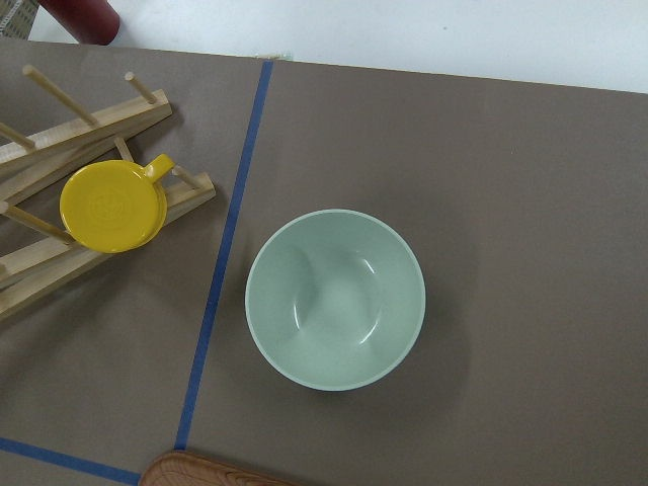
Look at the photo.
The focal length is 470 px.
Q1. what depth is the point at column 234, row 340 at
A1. Approximately 0.407 metres.

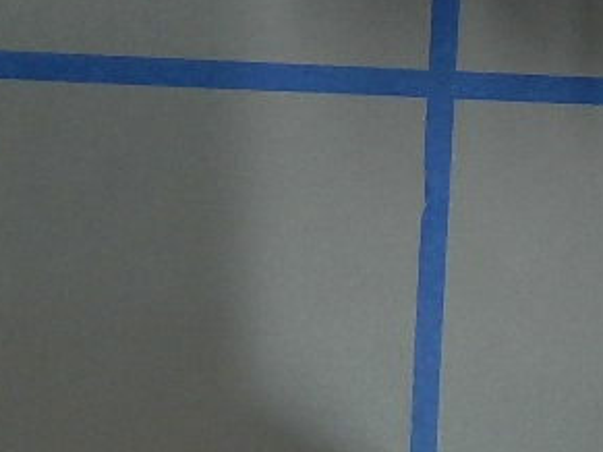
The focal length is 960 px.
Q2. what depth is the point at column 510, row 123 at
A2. Approximately 0.342 metres.

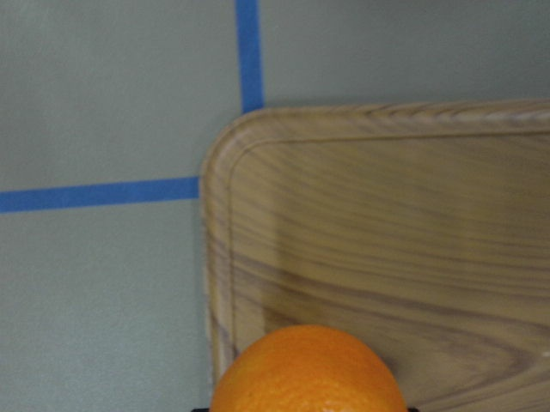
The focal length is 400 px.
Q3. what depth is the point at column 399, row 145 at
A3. Approximately 0.166 metres.

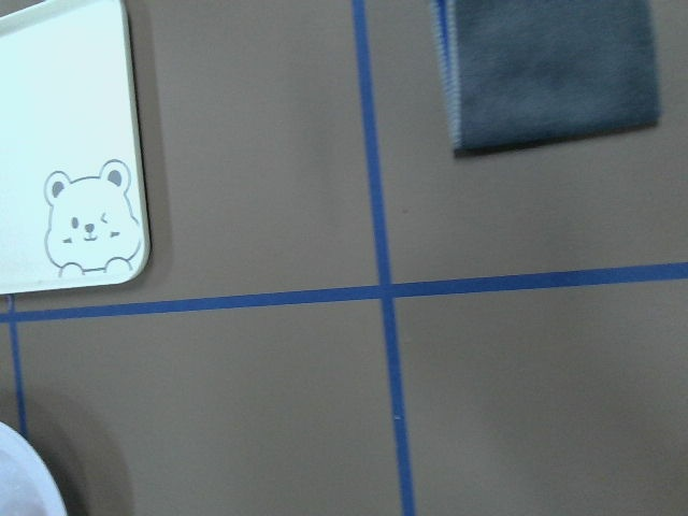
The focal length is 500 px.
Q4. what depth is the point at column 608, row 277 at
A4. Approximately 0.309 metres.

